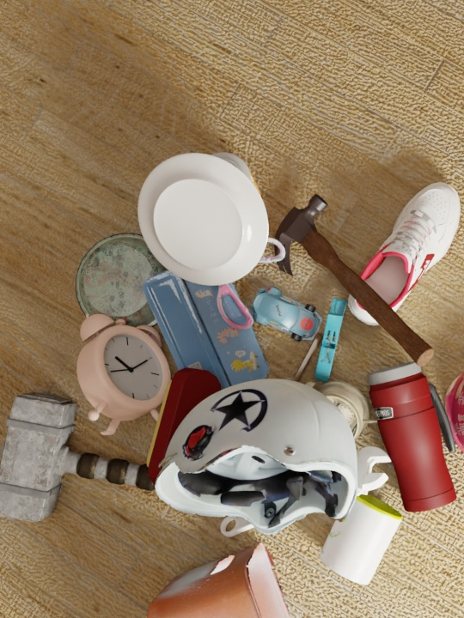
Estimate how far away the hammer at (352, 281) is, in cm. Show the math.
Opposite edges: (305, 207), (421, 366)
Real span across the line of sight ≈ 27.2 cm
Apparent span = √((421 − 305)² + (366 − 207)²) = 197 px
Focal length ≈ 790 px
Distance from the camera = focal length × real span ÷ apparent span = 790 × 27.2 ÷ 197 = 109.1 cm
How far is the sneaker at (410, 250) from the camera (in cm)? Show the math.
Opposite edges: (452, 187), (365, 323)
Real span across the line of sight ≈ 23.0 cm
Apparent span = √((452 − 365)² + (323 − 187)²) = 161 px
Distance from the camera = focal length × real span ÷ apparent span = 790 × 23.0 ÷ 161 = 112.9 cm
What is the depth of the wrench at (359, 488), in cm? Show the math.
Opposite edges: (227, 537), (388, 456)
Real span across the line of sight ≈ 25.7 cm
Apparent span = √((388 − 227)² + (537 − 456)²) = 180 px
Distance from the camera = focal length × real span ÷ apparent span = 790 × 25.7 ÷ 180 = 112.8 cm
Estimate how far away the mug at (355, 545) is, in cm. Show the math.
Opposite edges: (378, 499), (339, 575)
Real span across the line of sight ≈ 12.1 cm
Apparent span = √((378 − 339)² + (575 − 499)²) = 85 px
Distance from the camera = focal length × real span ÷ apparent span = 790 × 12.1 ÷ 85 = 112.5 cm
